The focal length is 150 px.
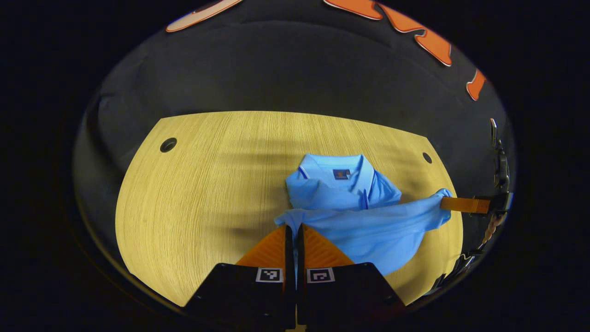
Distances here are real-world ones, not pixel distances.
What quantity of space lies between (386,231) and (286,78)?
411 millimetres

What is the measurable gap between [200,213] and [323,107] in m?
0.424

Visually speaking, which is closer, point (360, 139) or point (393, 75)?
point (393, 75)

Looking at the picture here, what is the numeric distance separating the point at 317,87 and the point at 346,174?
0.251 metres

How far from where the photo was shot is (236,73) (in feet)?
0.835

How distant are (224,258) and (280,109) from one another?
16.91 inches

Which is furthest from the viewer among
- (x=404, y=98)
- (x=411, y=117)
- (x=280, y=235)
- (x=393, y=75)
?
(x=411, y=117)

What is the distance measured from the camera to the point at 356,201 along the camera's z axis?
0.254 m

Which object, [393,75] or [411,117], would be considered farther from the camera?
[411,117]

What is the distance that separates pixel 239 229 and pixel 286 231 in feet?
0.421

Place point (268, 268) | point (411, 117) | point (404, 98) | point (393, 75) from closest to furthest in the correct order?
1. point (268, 268)
2. point (393, 75)
3. point (404, 98)
4. point (411, 117)

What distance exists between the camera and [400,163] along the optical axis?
360 millimetres

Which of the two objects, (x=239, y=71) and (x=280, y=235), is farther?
(x=239, y=71)

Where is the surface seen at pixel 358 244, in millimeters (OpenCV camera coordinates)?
(93, 124, 178)

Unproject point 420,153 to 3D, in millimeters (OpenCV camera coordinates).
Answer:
(489, -75, 417)

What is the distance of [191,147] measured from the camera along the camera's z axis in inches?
11.83

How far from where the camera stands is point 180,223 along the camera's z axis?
0.640 ft

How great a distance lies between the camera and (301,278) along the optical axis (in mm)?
66

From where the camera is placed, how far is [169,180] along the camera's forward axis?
0.241 m

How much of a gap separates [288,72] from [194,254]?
1.523ft

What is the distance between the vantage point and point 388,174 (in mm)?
326

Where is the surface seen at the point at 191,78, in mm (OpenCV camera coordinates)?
(-258, -259, 224)

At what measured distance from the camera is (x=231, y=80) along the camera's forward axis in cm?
27.1
